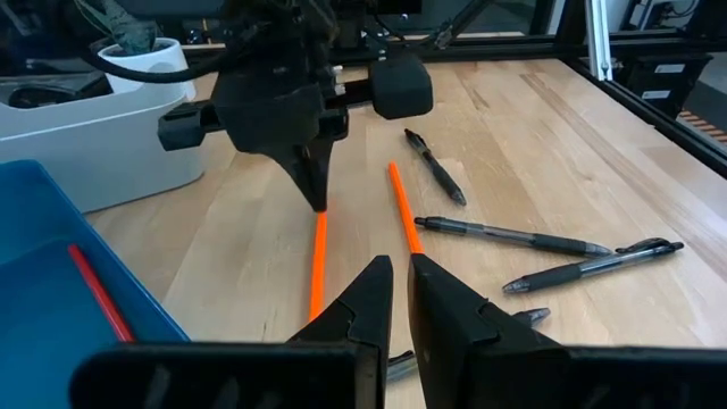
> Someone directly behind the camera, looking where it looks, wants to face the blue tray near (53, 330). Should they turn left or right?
Left
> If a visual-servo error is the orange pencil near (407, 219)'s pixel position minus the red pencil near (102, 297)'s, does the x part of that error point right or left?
Right
